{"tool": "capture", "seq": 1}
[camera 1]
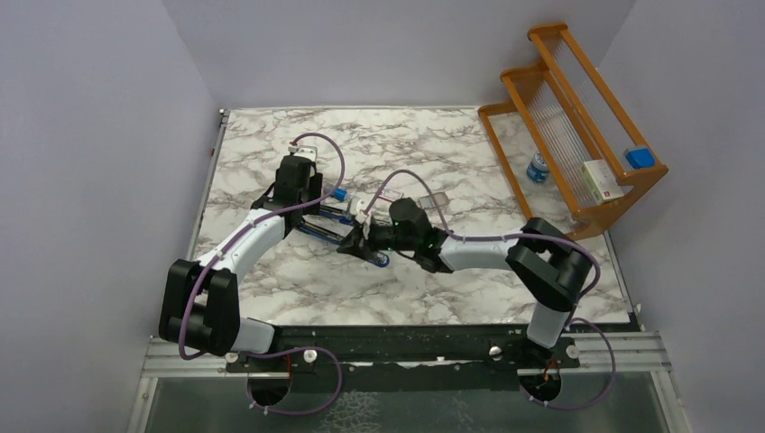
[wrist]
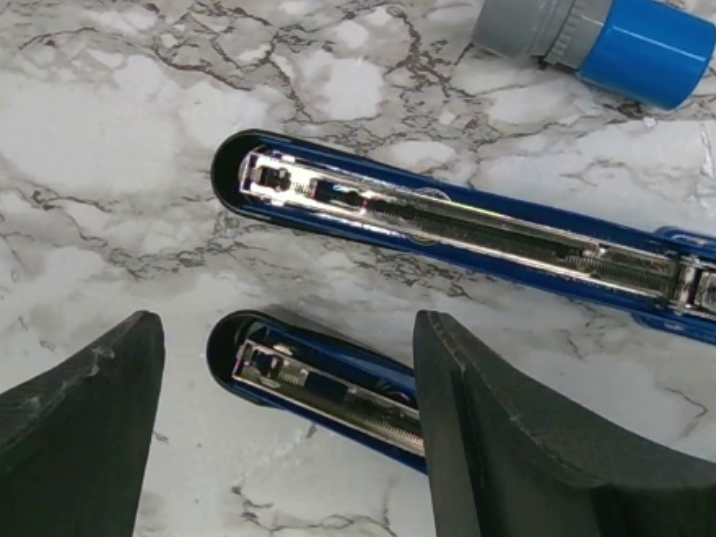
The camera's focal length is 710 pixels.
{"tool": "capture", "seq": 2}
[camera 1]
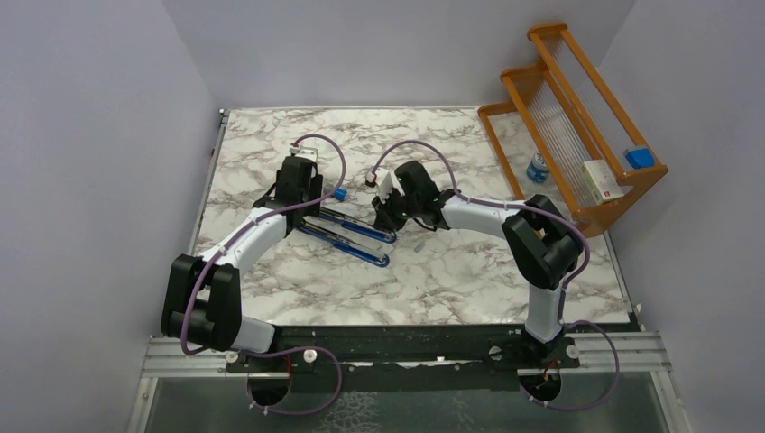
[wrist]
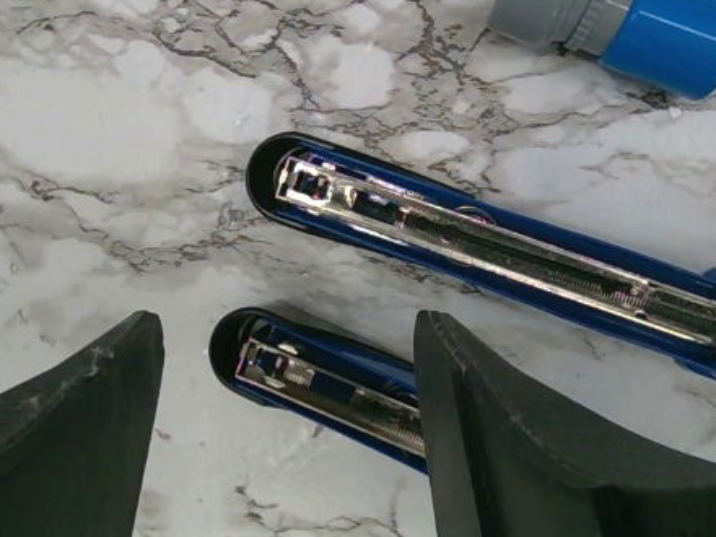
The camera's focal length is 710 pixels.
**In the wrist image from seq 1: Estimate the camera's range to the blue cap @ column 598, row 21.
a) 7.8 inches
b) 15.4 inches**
a

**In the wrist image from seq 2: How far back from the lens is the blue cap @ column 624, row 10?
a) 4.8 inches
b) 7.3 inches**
b

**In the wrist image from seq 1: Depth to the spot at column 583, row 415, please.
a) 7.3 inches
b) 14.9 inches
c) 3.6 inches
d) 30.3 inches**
c

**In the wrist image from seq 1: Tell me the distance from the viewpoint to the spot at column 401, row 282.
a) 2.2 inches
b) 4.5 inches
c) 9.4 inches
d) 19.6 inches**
c

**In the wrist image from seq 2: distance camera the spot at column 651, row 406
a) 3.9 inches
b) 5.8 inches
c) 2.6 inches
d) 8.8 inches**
d

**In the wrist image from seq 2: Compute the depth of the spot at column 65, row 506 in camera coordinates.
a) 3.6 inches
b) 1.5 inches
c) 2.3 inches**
a

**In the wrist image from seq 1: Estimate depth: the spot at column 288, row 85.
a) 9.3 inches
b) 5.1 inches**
a

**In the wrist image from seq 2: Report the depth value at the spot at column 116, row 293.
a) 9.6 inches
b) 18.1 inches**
a

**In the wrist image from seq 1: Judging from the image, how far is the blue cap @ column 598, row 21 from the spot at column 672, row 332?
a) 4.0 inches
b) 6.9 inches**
a

